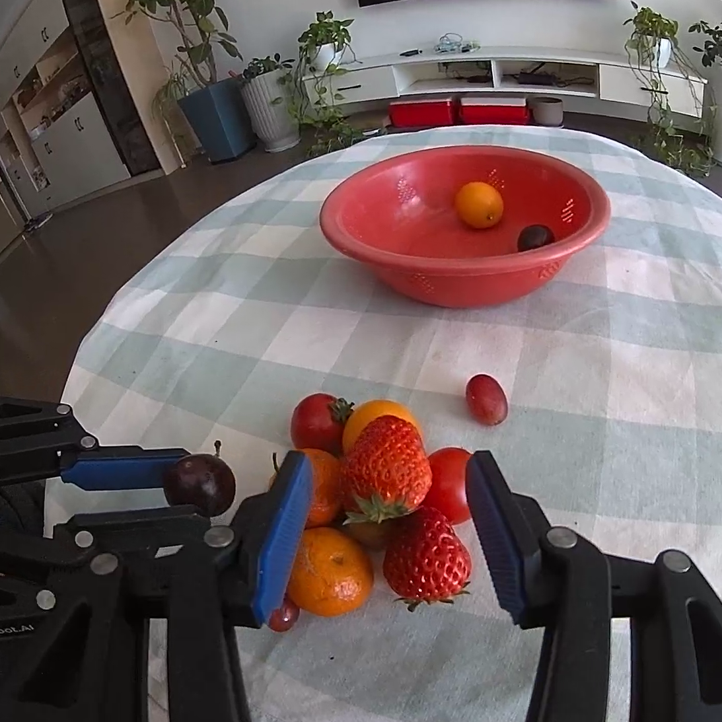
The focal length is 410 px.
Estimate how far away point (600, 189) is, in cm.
23.1
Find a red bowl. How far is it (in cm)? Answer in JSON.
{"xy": [390, 216], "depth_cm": 31.8}
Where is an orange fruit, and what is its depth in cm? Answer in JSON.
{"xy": [331, 580], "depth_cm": 13.6}
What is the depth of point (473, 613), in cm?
14.0
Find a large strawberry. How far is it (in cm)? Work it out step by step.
Location: (386, 467)
Edges: (344, 472), (429, 463)
Span in pixels = √((429 − 344)² + (472 − 463)²) = 85 px
Actual span ≈ 3.1 cm
Distance = focal length × actual span / span in pixels = 410 × 3.1 / 85 = 15.0 cm
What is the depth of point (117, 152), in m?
2.542
